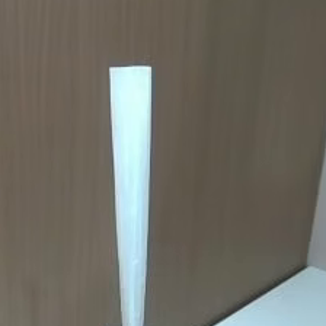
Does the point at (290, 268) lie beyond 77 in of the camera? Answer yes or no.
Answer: No
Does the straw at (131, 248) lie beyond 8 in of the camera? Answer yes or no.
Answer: No
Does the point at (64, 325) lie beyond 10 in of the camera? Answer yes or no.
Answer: Yes
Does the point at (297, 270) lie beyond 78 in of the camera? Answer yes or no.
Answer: No
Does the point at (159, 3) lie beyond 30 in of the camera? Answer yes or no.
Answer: No
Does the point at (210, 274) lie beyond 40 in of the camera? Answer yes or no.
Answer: No
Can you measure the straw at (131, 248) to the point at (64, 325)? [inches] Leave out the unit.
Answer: 13.2
